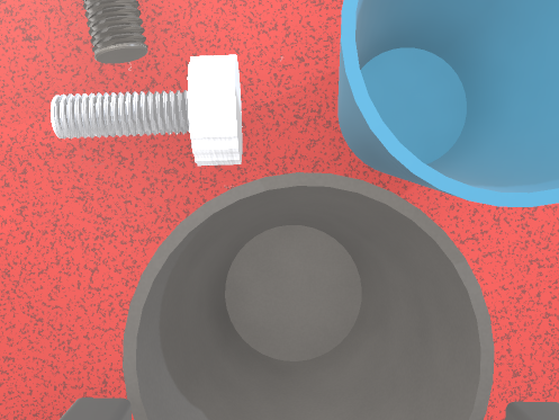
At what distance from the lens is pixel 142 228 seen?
0.23 meters

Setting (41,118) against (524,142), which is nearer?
(524,142)

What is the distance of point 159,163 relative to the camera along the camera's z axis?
0.23 meters

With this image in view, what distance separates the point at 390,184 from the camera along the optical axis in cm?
22.8

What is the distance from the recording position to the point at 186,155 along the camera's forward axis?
22.7cm

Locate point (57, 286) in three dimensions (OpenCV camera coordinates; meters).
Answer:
(-0.087, 0.030, 0.227)

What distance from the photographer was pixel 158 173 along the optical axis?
0.743 ft

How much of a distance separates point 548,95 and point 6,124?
0.19 metres

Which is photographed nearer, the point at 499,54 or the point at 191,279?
the point at 191,279

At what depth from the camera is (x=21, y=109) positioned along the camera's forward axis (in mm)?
226

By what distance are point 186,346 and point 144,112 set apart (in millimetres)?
83

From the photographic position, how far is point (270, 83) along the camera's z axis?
22.7 centimetres

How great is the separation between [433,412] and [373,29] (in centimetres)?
11.5

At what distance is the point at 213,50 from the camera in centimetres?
22.6

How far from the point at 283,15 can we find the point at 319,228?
0.08 m

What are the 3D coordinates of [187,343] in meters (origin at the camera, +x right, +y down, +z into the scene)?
(-0.027, 0.039, 0.170)

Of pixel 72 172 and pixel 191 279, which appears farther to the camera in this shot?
pixel 72 172
